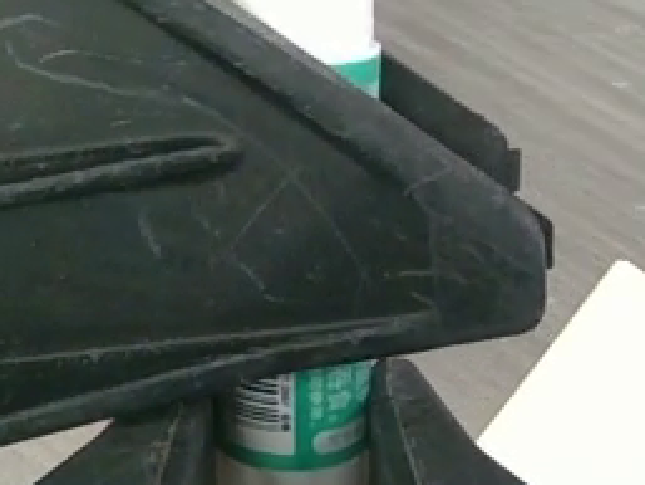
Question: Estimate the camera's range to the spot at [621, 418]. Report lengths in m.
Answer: 0.422 m

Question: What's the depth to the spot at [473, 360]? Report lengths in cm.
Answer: 44.2 cm

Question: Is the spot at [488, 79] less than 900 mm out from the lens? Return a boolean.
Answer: True

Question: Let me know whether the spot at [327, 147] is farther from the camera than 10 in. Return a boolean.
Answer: False

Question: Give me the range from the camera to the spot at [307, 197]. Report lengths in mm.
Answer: 107 mm

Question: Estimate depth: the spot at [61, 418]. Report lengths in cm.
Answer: 10.8 cm

